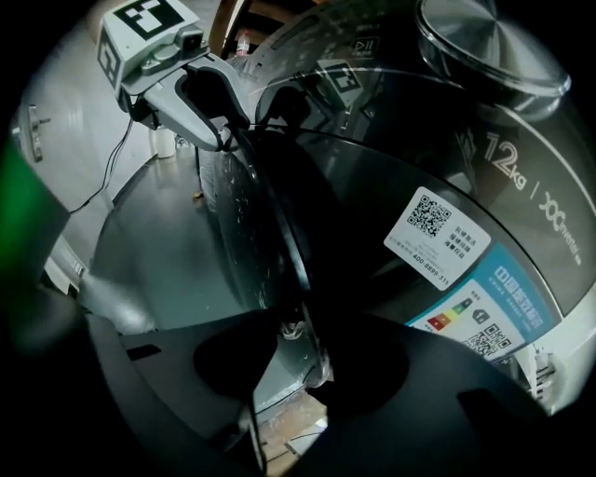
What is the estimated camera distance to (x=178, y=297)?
618 millimetres

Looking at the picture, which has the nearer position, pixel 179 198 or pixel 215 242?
pixel 215 242

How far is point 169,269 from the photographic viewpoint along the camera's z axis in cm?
71.0

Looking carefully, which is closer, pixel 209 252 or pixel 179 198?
pixel 209 252

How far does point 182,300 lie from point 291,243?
902mm

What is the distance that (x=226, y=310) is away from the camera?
64.8 cm

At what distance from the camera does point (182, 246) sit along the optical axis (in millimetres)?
853

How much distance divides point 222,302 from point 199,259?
0.35 metres

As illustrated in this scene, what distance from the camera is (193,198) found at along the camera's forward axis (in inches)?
49.81

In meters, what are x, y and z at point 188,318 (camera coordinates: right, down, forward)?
(-0.585, 0.412, 0.567)

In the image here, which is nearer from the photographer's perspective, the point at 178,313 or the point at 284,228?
the point at 284,228

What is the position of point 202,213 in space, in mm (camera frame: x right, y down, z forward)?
(-895, -237, 1130)

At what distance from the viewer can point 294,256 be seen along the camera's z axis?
9.1 centimetres

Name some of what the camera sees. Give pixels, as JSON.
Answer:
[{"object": "energy label", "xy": [438, 226]}]

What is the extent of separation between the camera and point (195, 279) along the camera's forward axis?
723mm

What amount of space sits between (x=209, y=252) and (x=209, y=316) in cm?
44.1

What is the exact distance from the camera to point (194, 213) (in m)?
1.11

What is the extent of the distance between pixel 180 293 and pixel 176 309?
95mm
